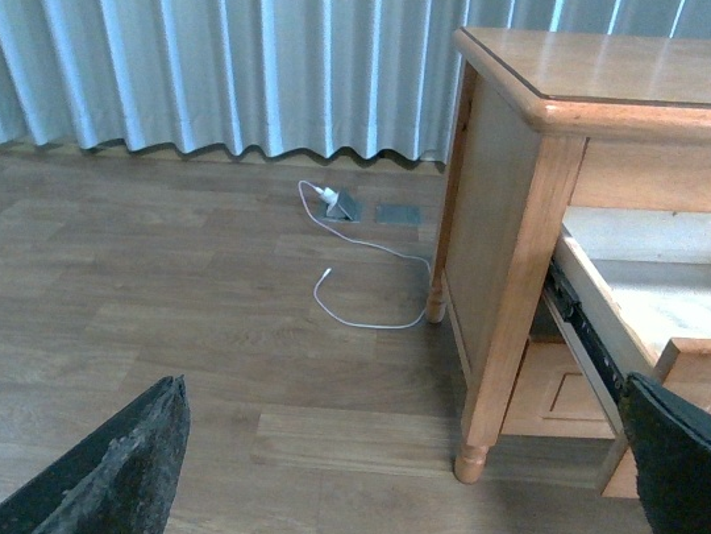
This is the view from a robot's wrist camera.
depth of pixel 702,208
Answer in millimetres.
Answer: 470 millimetres
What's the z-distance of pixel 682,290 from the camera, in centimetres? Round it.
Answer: 56 centimetres
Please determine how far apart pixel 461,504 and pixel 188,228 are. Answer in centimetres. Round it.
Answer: 93 centimetres
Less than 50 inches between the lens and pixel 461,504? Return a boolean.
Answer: true
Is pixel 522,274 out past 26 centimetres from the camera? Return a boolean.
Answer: true
